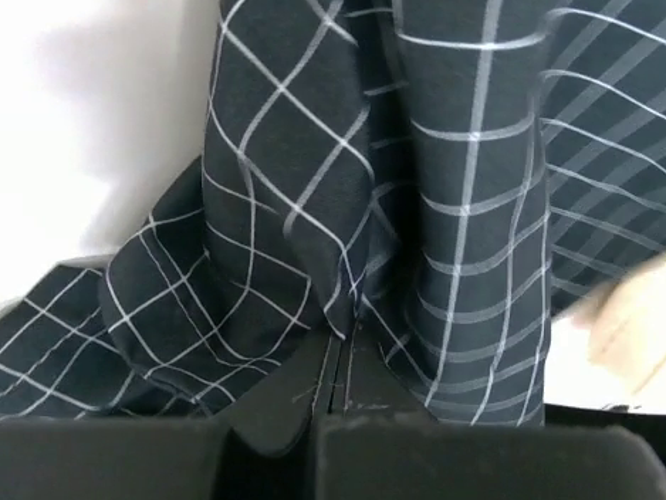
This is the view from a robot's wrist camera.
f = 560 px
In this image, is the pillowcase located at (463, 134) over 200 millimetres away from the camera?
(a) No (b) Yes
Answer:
(a) No
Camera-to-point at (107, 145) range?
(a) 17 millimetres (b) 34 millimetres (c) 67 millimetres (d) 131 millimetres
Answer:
(d) 131 millimetres
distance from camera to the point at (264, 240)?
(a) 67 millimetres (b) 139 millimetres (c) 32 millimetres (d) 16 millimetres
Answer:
(b) 139 millimetres
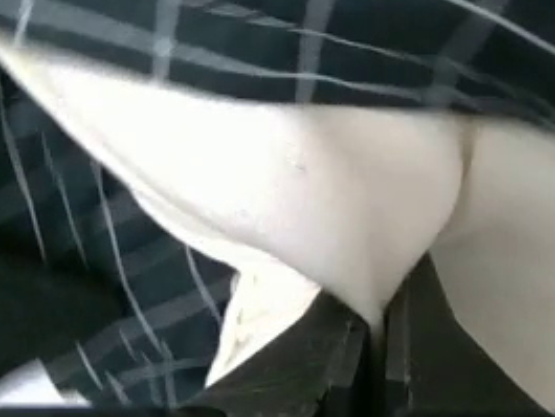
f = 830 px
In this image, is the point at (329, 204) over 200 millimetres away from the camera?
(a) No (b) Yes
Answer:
(a) No
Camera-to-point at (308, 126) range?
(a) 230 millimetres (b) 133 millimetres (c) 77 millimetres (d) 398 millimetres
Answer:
(b) 133 millimetres
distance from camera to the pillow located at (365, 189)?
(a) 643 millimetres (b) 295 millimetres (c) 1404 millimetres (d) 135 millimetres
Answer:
(d) 135 millimetres
